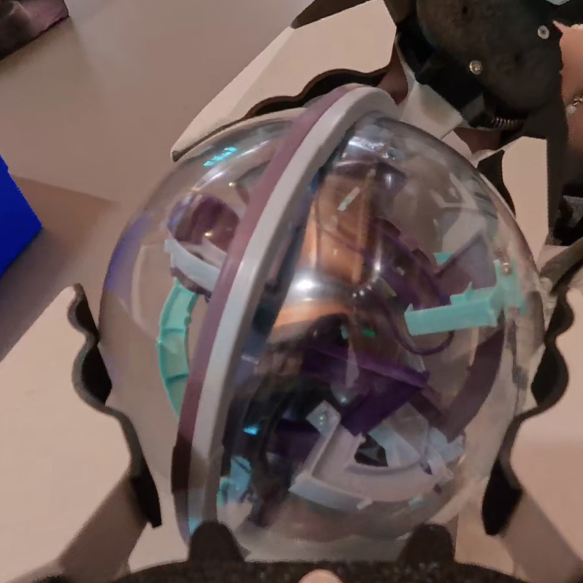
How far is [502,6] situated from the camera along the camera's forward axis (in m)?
0.177

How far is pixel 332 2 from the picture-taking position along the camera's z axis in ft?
0.537

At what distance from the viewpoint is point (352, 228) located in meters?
0.103

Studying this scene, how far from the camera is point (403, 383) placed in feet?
0.331

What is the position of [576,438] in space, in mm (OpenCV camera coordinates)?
(52, 27, 69)

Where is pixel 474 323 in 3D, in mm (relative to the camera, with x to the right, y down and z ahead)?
(47, 9, 102)

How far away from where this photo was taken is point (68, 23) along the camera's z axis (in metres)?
0.491

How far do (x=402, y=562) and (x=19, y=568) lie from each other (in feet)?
0.168

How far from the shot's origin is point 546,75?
7.09 inches

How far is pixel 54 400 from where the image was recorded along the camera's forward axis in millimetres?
85

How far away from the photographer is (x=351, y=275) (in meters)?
0.100

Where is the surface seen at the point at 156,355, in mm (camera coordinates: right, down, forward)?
(-33, 17, 106)

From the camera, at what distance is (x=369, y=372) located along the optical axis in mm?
99
